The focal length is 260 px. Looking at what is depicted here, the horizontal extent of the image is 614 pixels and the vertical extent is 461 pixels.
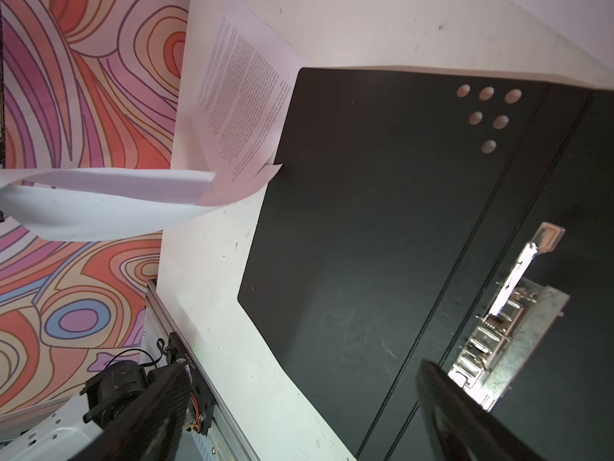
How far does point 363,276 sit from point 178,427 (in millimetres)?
184

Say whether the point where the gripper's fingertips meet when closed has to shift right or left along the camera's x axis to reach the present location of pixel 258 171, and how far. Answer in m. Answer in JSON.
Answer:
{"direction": "left", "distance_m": 0.065}

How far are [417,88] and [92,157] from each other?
0.649 metres

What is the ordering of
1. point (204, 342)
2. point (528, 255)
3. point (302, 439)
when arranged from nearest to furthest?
point (528, 255) < point (302, 439) < point (204, 342)

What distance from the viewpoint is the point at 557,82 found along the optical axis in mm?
156

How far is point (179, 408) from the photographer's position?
0.086 m

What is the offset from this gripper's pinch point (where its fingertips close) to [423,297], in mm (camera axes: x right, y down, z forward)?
(94, -1, 110)

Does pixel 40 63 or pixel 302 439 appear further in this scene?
pixel 40 63

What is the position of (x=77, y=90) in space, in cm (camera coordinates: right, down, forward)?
(-45.9, -26.2, 50.2)

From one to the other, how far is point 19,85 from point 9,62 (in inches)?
1.32

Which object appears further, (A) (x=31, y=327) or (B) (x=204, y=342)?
(A) (x=31, y=327)

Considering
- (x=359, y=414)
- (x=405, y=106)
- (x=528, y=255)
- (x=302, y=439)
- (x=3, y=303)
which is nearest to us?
(x=528, y=255)

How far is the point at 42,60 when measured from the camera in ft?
1.510

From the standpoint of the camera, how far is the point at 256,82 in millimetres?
367

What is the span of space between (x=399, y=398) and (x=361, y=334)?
0.177 feet

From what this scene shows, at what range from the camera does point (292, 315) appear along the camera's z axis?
0.999ft

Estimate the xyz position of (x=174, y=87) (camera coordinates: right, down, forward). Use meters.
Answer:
(-0.319, -0.322, 0.609)

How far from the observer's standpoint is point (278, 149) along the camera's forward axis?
1.080ft

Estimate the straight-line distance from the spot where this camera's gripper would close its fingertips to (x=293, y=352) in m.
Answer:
0.224

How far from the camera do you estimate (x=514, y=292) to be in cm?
16.6

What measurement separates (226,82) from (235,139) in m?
0.103

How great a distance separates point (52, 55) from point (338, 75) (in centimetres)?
56.7

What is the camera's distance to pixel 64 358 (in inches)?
23.88

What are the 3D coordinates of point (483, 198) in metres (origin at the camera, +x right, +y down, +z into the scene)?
(0.120, -0.020, 0.179)

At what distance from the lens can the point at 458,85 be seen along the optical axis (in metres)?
0.192

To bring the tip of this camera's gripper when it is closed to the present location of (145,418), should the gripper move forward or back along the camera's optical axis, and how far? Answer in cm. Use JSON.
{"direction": "back", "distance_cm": 2.7}

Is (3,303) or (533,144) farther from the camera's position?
(3,303)
